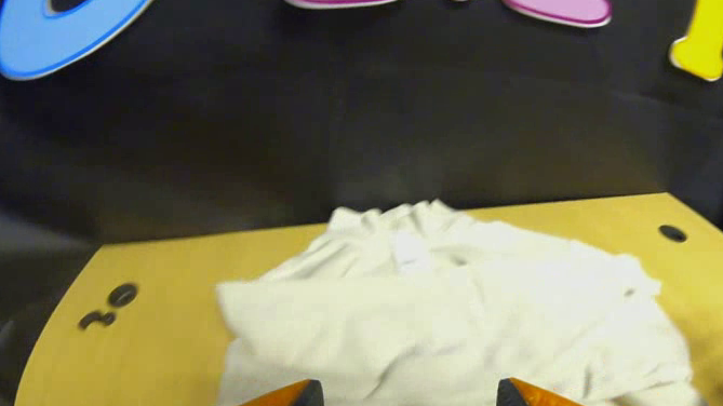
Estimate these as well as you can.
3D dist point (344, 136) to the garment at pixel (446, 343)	26.4 cm
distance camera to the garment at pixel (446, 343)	26.7 cm
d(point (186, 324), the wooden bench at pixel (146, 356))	6.7 cm
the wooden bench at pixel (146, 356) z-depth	28.7 cm
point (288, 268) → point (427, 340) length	19.5 cm
